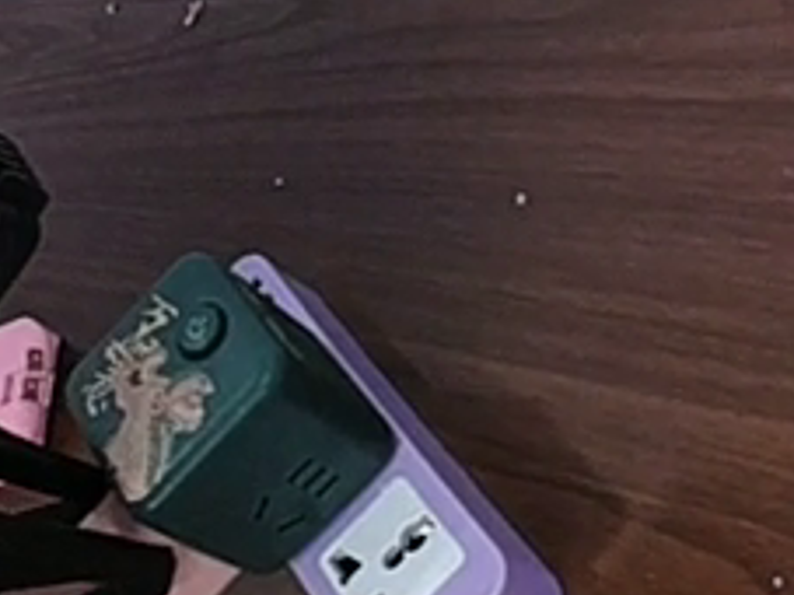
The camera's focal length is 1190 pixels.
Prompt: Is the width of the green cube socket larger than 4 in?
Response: Nope.

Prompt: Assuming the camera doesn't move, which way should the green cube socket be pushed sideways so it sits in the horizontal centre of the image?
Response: right

